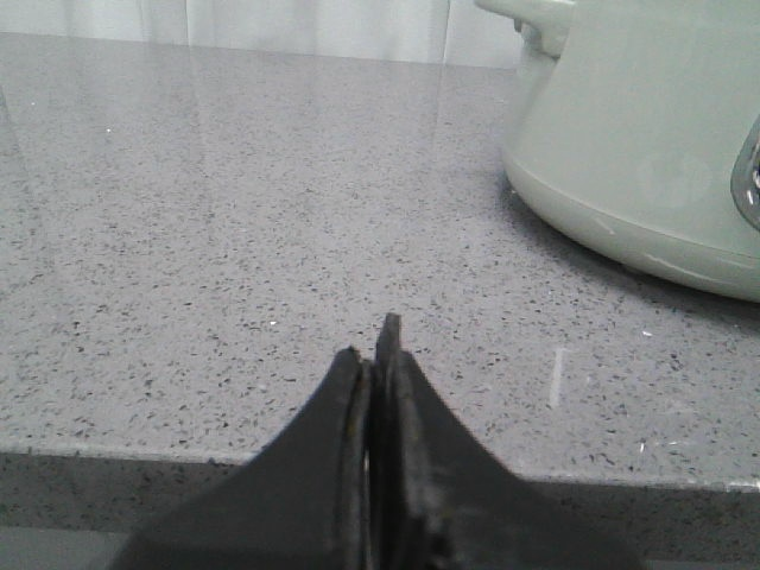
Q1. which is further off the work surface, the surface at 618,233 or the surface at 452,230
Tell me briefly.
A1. The one that's higher is the surface at 618,233.

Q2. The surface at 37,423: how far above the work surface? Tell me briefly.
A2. The surface at 37,423 is 0.0 inches above the work surface.

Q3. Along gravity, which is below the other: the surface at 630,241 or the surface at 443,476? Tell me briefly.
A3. Of the surface at 630,241 and the surface at 443,476, the surface at 630,241 is lower.

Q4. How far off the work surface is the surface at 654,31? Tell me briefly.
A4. Measured up from the work surface, the surface at 654,31 is at 4.5 inches.

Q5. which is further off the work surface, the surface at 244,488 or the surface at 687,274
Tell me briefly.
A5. The one that's higher is the surface at 244,488.

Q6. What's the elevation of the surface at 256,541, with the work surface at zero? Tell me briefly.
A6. Relative to the work surface, the height of the surface at 256,541 is 3.7 inches.

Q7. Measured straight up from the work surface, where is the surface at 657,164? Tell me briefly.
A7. Measured up from the work surface, the surface at 657,164 is at 2.6 inches.

